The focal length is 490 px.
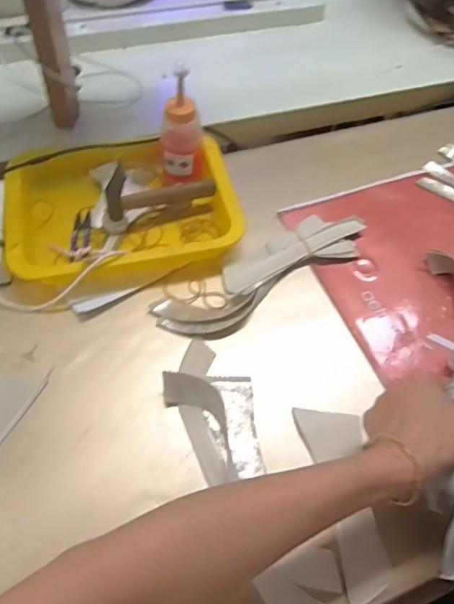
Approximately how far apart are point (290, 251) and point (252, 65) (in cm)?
32.5

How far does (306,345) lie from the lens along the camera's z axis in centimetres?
52.1

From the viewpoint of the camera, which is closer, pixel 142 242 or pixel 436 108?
pixel 142 242

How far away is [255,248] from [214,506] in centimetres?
34.6

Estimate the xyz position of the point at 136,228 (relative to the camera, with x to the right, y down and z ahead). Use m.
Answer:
(-0.108, -0.088, 0.582)

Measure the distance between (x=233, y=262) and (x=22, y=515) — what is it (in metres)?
0.32

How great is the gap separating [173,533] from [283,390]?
23.4 cm

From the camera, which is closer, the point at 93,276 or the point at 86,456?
the point at 86,456

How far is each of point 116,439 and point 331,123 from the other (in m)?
0.52

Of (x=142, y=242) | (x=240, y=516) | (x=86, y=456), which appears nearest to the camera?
(x=240, y=516)

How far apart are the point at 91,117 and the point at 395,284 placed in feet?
1.46

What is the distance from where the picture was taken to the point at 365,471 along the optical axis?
13.06 inches

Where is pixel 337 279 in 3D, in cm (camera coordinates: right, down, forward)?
(12.6, -2.6, 55.8)

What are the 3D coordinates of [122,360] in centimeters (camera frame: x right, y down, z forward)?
(-10.4, 5.8, 49.3)

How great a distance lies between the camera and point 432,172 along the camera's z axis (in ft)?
2.18

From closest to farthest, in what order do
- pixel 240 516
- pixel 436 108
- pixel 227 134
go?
pixel 240 516 < pixel 227 134 < pixel 436 108

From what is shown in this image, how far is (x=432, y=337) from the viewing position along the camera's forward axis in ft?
1.73

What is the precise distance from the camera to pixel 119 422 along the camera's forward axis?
464 millimetres

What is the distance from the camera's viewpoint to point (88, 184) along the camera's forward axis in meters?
0.60

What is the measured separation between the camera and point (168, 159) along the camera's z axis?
0.58 m

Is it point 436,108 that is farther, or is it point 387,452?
point 436,108

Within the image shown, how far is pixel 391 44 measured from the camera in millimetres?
780

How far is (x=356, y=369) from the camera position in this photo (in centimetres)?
50.6
